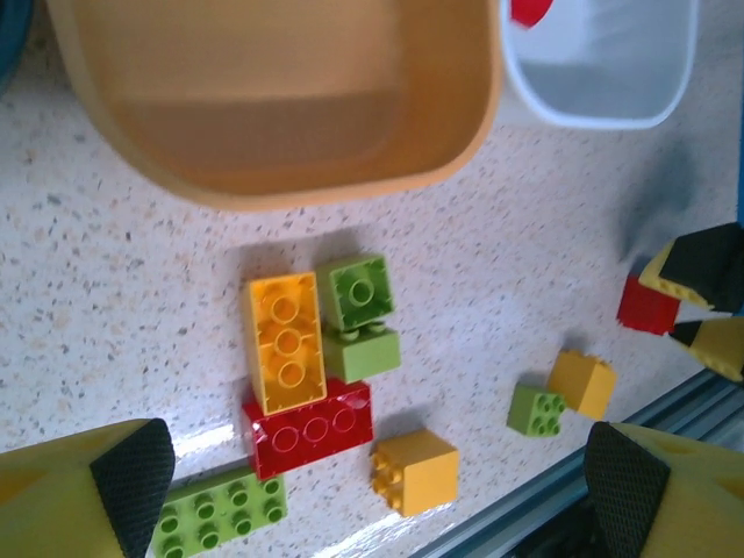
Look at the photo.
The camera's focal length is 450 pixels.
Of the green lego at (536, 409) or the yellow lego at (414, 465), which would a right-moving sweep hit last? the green lego
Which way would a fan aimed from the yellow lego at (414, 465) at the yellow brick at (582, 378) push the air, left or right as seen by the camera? right
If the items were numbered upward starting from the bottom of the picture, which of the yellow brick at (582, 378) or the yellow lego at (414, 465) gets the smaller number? the yellow lego
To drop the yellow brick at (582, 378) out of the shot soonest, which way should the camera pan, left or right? left
